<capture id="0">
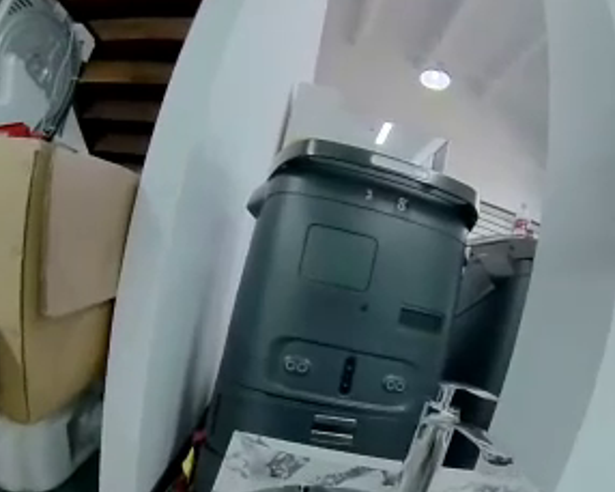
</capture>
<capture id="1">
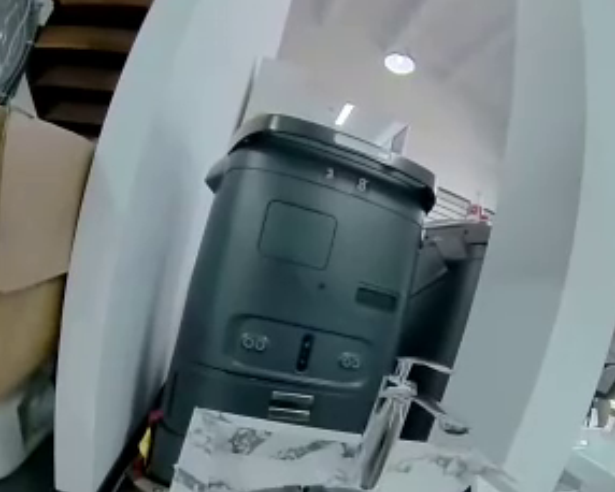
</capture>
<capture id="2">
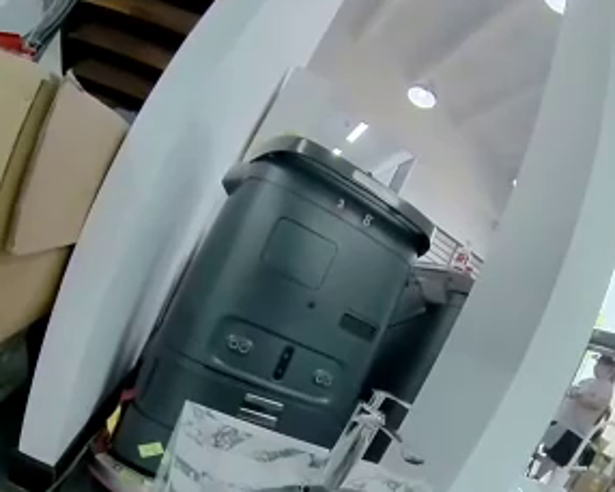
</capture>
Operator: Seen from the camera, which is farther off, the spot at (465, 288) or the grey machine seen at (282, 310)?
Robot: the spot at (465, 288)
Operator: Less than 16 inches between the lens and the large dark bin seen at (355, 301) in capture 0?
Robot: no
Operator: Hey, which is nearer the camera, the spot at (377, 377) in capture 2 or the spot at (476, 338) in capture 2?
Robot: the spot at (476, 338) in capture 2
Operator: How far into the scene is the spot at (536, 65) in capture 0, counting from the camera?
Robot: 188.5 inches
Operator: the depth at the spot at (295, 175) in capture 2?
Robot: 30.1 inches
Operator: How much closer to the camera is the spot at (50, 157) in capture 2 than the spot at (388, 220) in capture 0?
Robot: 12.8 inches
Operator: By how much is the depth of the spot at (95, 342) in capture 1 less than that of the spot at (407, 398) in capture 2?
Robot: 17.1 inches
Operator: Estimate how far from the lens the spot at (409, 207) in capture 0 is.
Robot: 29.1 inches
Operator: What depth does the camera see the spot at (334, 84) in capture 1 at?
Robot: 200.0 inches
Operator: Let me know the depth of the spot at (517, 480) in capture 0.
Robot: 13.6 inches
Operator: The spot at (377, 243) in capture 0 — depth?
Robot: 28.1 inches
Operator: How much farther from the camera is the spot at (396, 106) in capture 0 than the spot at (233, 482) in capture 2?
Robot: 189.5 inches
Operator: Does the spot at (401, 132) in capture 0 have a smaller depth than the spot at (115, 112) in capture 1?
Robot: no
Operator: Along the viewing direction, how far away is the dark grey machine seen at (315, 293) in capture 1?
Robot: 27.8 inches
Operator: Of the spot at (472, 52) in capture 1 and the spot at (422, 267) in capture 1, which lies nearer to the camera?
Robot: the spot at (422, 267) in capture 1
